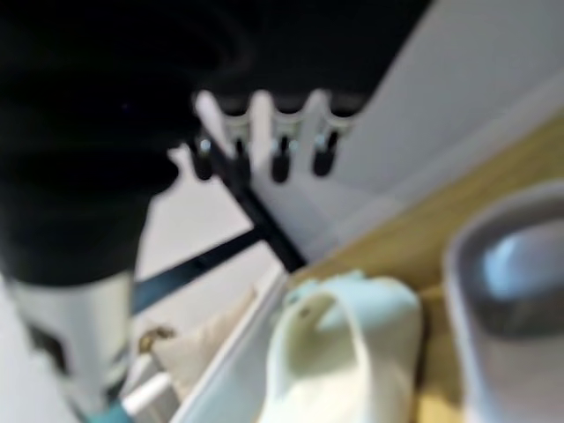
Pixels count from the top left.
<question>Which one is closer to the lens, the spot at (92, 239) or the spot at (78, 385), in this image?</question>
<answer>the spot at (92, 239)</answer>
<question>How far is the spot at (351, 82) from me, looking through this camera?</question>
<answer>roughly 0.081 metres</answer>
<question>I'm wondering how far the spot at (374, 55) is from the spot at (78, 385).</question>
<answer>roughly 0.170 metres</answer>
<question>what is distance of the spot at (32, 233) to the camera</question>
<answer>roughly 0.064 metres</answer>
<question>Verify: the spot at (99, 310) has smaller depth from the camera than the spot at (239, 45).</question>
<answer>nope</answer>
